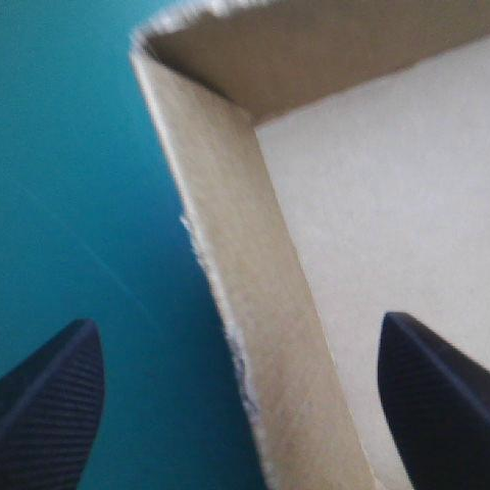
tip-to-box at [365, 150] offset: Right 2.3 inches; up 0.8 inches; forward 4.9 inches.
